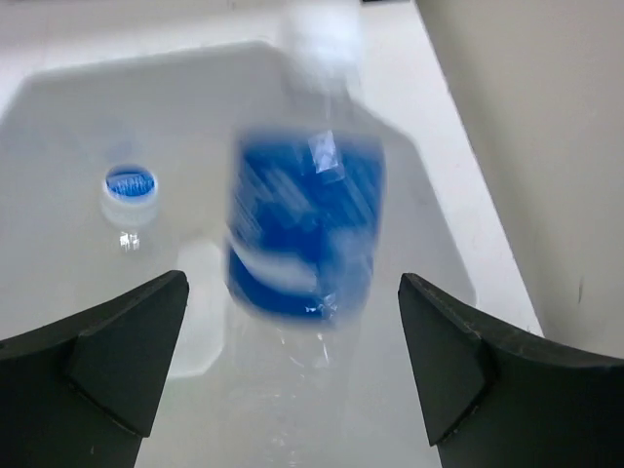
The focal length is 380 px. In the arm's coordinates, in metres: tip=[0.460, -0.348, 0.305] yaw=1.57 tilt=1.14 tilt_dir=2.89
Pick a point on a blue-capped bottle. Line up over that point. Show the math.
Blue-capped bottle: at (129, 185)
Spot straight below the gripper: (172, 300)
Gap right in the picture ≈ -0.052 m
Gap up in the picture ≈ 0.112 m
Picture right, in the arm's axes = (cos(yaw), sin(yaw)) = (cos(1.57), sin(1.57)) = (0.001, 1.000)
Picture up, in the arm's axes = (-sin(yaw), cos(yaw)) = (-1.000, 0.001)
Move = gap right × picture right + gap up × picture up = -0.052 × (0.001, 1.000) + 0.112 × (-1.000, 0.001) = (-0.112, -0.052) m
New position = tip + move = (0.460, -0.348) + (-0.112, -0.052) = (0.348, -0.400) m
Length of the move = √((-0.112)² + (-0.052)²) = 0.123 m
Lined up already (within 0.02 m)? 0.123 ≥ 0.02, so no
